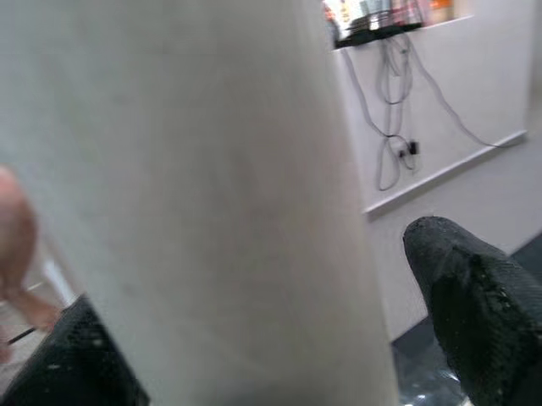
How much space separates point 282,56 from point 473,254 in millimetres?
54

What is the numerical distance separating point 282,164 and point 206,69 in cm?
1.7

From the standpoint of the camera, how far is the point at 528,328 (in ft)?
0.192

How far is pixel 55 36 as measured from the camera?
0.203ft

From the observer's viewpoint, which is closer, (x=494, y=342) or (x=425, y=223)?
(x=494, y=342)

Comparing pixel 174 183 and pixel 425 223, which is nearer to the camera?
pixel 174 183

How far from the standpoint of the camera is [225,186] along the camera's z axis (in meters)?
0.049

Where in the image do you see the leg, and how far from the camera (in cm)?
(196, 194), 4.9 cm

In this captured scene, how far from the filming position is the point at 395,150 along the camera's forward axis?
4.765 feet

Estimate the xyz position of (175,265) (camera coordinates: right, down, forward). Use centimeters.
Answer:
(-1.5, 1.0, 5.2)

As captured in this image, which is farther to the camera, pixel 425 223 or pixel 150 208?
pixel 425 223

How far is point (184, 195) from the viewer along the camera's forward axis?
4.9cm

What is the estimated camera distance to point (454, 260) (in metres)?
0.074

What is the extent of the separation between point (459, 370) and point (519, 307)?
0.067ft

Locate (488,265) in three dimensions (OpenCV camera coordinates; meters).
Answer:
(0.042, 0.012, 0.066)

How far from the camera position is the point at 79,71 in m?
0.050

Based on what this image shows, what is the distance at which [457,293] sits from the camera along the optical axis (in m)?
0.070

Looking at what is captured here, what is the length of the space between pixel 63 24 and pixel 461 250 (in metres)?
0.091
